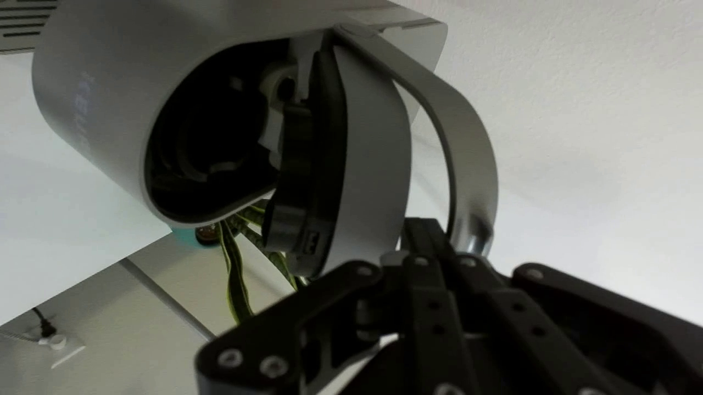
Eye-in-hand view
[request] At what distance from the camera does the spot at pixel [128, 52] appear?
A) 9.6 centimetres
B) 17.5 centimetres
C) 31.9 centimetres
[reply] B)
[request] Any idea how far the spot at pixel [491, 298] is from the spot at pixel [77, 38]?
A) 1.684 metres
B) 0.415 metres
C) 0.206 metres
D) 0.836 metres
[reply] C)
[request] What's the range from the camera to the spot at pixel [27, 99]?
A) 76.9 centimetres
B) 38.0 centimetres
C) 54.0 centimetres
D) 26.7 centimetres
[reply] B)
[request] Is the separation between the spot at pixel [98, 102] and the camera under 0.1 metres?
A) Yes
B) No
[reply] B)
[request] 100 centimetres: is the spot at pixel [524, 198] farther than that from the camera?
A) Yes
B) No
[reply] B)
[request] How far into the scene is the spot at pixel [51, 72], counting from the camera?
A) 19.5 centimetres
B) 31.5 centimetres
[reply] A)
